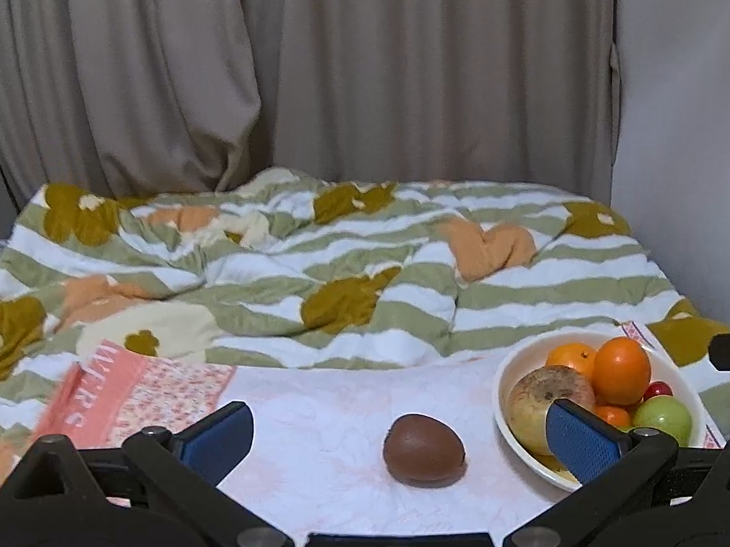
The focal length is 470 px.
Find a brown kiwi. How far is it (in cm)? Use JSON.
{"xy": [424, 450], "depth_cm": 34.5}
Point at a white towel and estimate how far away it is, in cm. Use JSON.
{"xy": [304, 414], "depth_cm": 41.7}
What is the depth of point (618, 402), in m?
0.355
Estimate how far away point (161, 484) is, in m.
0.074
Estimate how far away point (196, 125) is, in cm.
121.6
